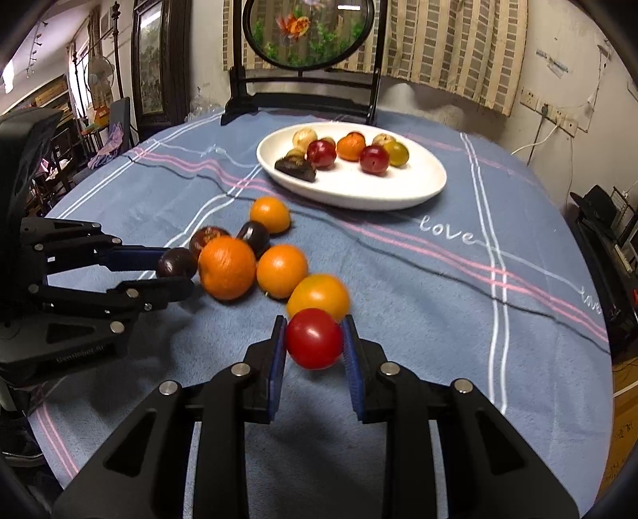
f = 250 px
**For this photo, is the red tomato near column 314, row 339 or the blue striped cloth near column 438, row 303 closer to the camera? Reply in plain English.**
The nearer to the camera, of the red tomato near column 314, row 339 and the blue striped cloth near column 438, row 303, is the red tomato.

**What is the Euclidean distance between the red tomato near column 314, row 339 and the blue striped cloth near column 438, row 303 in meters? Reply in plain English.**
The vector from the red tomato near column 314, row 339 to the blue striped cloth near column 438, row 303 has a length of 0.121 meters.

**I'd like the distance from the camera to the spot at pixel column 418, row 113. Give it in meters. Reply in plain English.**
The depth of the spot at pixel column 418, row 113 is 0.896 meters.

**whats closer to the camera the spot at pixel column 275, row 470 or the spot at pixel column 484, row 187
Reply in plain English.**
Comparing the spot at pixel column 275, row 470 and the spot at pixel column 484, row 187, the smaller distance from the camera belongs to the spot at pixel column 275, row 470.

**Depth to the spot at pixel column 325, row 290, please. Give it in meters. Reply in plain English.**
The z-distance from the camera to the spot at pixel column 325, row 290 is 0.150 meters.

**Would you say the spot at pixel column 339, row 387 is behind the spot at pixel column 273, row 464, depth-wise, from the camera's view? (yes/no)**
Yes

